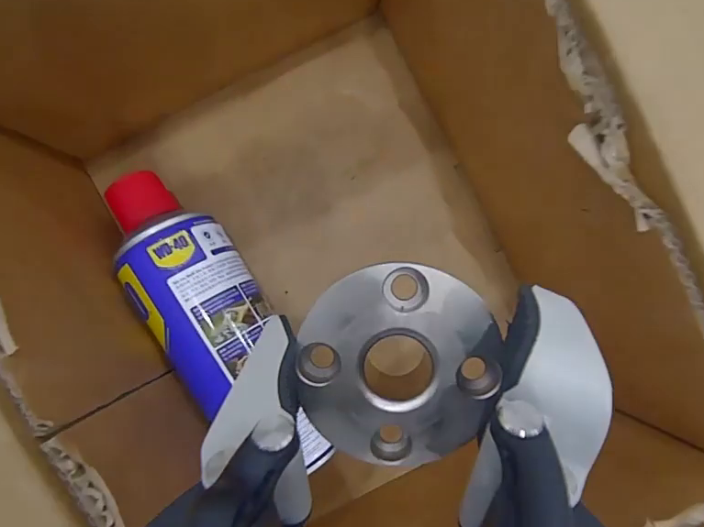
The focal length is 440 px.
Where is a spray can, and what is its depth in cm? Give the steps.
Location: (180, 269)
Edges: (140, 315), (237, 252)
Size in the image = √((237 − 140)² + (315 − 252)²) = 116 px
True size ≈ 6.1 cm
Depth = focal length × true size / size in the image = 440 × 6.1 / 116 = 23.1 cm
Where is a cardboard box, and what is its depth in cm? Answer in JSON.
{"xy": [352, 58], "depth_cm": 27.5}
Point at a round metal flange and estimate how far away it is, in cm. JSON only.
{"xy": [420, 303], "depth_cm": 10.8}
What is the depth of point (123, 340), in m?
0.22
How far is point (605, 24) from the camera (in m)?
0.14
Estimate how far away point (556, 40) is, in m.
0.15
